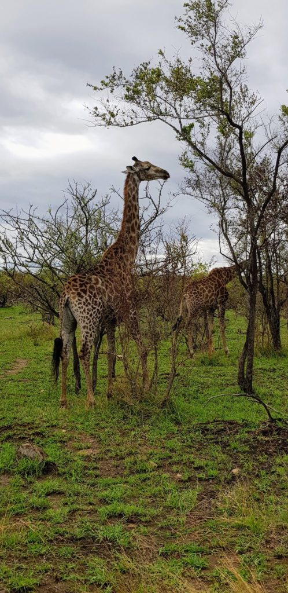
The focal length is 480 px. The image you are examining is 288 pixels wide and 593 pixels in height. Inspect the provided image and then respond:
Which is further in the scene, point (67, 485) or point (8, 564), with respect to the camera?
point (67, 485)

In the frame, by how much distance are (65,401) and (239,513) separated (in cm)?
450

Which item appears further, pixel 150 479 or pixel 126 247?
pixel 126 247

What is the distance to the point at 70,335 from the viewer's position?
882cm

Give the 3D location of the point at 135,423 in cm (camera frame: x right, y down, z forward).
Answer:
(-14, 192, 734)

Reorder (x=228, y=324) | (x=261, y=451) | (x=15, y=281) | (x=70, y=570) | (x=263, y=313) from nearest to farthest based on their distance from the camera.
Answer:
1. (x=70, y=570)
2. (x=261, y=451)
3. (x=15, y=281)
4. (x=263, y=313)
5. (x=228, y=324)

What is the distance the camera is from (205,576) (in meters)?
3.59

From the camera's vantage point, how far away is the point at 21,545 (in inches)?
160

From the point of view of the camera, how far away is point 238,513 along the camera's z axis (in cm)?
449

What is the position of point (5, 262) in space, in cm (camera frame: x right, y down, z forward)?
(-270, -66, 938)

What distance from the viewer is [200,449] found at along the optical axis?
20.7 feet

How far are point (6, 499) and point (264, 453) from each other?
3164 millimetres

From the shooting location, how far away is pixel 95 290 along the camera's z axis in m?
8.57

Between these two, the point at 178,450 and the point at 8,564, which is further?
the point at 178,450

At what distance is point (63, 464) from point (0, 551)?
1903mm

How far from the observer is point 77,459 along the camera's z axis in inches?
232

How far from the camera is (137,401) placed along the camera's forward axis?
7.95 m

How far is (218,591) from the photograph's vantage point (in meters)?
3.34

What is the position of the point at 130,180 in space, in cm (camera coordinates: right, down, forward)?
(-27, -232, 963)

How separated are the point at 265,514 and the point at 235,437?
227cm

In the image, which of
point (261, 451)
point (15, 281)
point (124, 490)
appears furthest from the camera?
point (15, 281)

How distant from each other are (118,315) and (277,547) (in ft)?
16.8

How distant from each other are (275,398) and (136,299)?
3161mm
